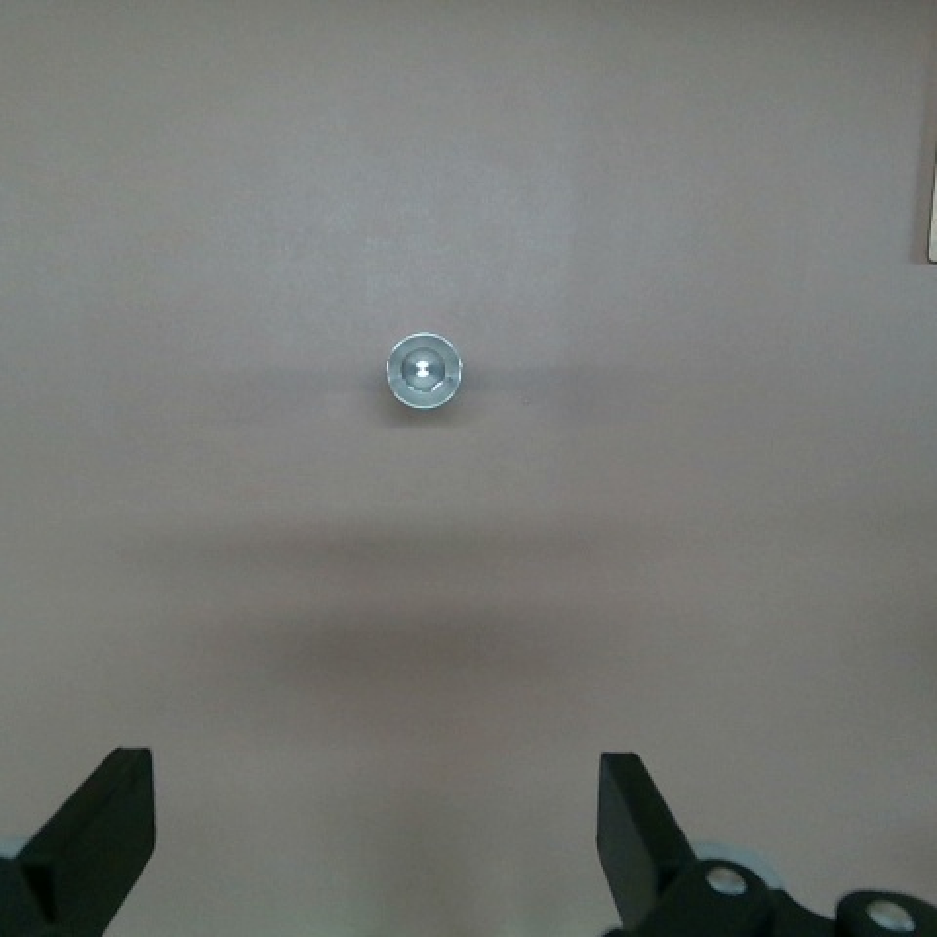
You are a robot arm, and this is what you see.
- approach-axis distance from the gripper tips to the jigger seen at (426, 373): 427 mm
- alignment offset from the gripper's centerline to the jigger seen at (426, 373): right by 8 mm and up by 104 mm
